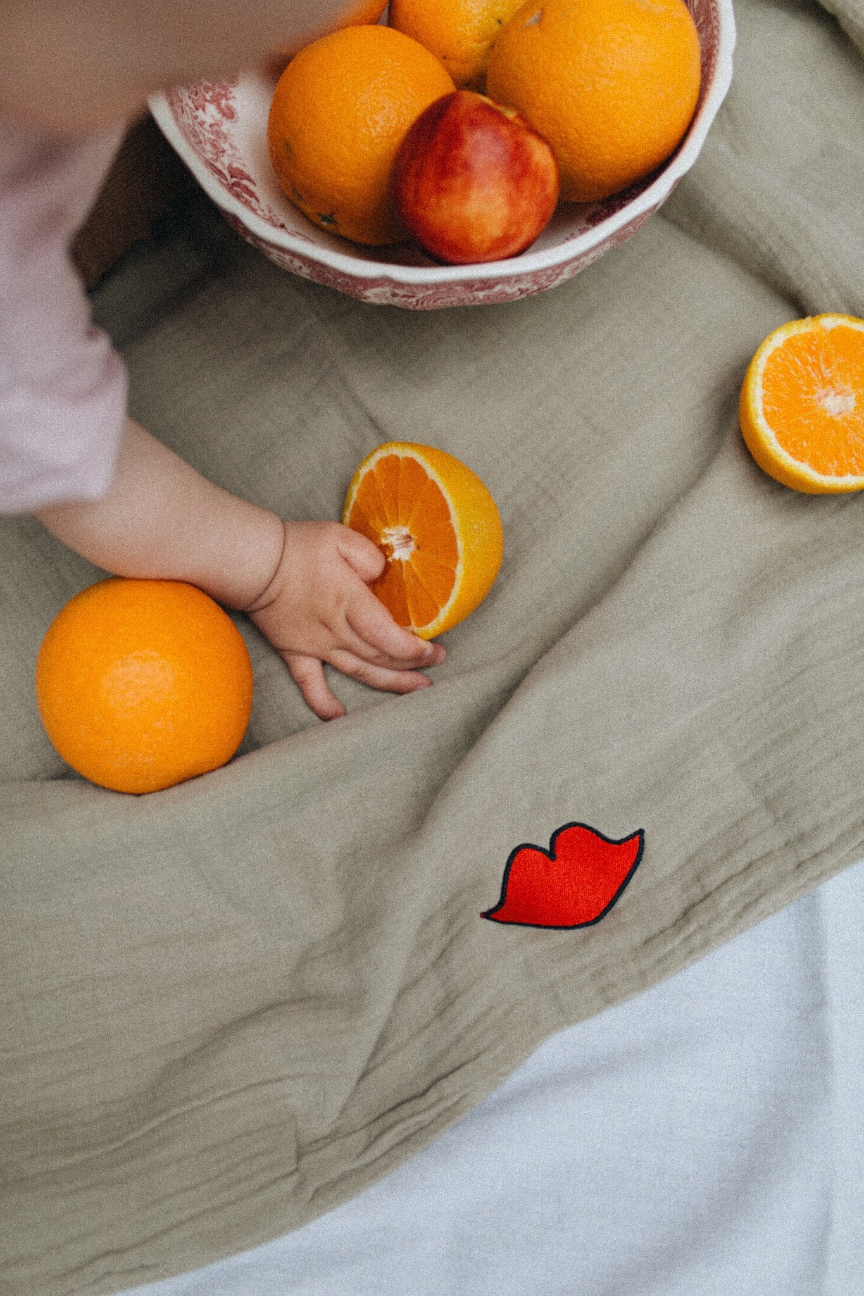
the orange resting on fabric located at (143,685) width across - 75mm
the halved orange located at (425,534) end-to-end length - 71mm
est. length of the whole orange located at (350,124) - 72mm
